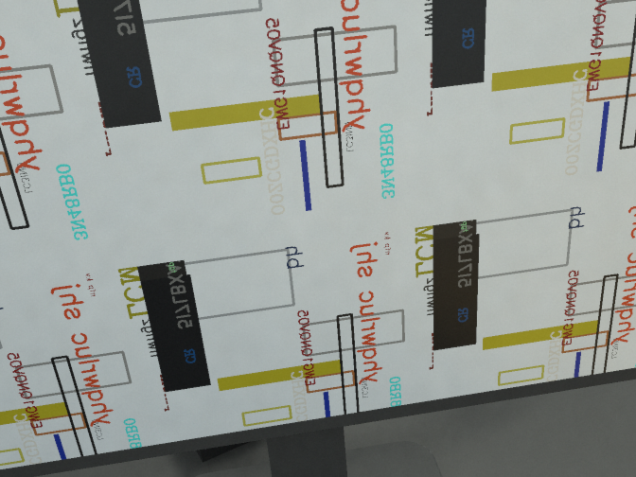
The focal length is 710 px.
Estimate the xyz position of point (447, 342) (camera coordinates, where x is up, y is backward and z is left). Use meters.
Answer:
(-0.068, -0.466, -0.085)

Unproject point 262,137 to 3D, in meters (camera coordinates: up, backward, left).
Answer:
(0.055, -0.385, 0.030)

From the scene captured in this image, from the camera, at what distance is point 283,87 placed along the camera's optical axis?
37.4 cm

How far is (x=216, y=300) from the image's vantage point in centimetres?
42.6

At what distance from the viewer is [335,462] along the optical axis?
0.513m

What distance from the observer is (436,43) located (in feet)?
1.233

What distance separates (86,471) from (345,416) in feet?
0.923

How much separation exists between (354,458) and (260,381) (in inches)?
7.34

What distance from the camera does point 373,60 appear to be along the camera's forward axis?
375 millimetres

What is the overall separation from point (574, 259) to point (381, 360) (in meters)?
0.139

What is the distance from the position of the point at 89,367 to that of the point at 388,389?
0.195 meters

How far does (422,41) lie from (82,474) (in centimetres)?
48.1

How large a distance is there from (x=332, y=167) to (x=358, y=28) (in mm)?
77

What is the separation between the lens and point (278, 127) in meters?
0.384

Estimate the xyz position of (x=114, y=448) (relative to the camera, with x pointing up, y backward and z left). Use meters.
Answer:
(-0.139, -0.465, 0.135)

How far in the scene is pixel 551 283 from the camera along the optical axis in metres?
0.457

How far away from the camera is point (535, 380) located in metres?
0.493

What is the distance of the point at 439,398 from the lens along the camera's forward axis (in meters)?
0.487
